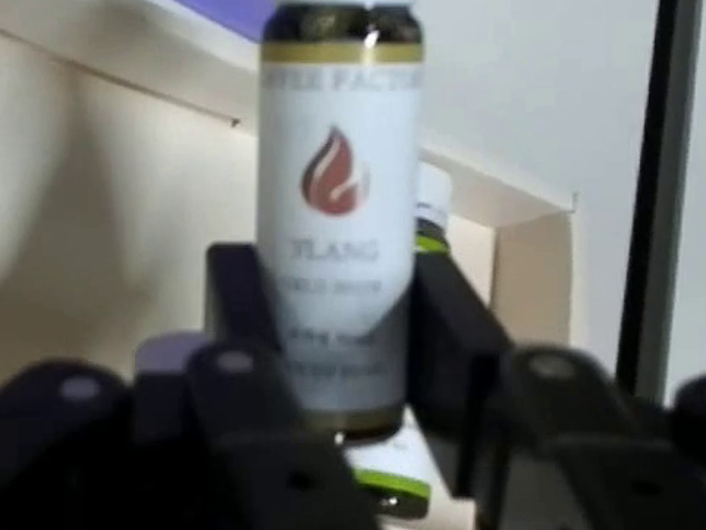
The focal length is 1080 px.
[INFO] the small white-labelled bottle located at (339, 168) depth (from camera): 15.3 cm.
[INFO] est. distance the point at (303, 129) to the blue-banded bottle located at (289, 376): Can't see any blue-banded bottle.
